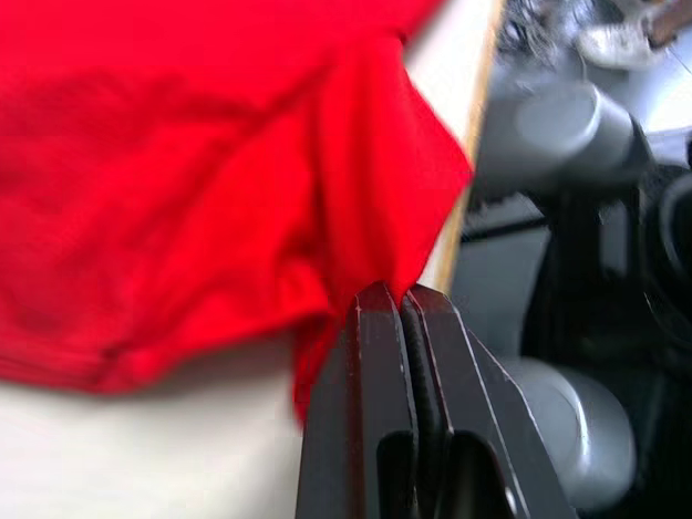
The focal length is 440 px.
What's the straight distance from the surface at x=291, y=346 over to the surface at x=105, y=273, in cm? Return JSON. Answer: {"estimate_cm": 5}
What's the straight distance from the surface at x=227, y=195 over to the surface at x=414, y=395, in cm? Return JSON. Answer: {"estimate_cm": 8}
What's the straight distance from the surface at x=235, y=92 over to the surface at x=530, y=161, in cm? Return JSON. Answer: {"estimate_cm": 28}
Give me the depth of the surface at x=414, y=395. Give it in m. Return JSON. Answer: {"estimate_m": 0.06}
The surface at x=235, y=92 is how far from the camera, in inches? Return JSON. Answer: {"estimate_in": 5}
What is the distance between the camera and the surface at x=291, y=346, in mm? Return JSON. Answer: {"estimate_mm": 108}
